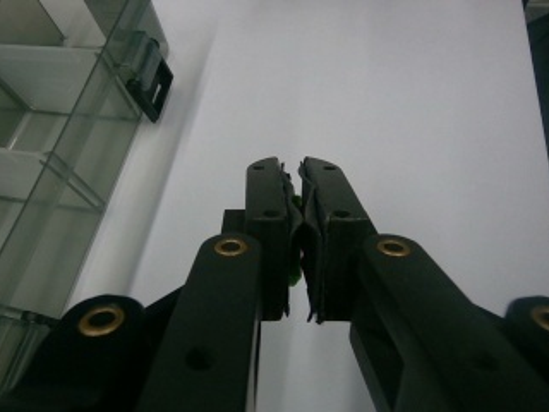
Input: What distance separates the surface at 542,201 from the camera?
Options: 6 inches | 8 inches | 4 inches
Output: 6 inches
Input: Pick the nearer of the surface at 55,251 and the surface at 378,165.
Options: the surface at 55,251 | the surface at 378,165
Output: the surface at 55,251
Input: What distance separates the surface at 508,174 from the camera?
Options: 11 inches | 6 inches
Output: 6 inches
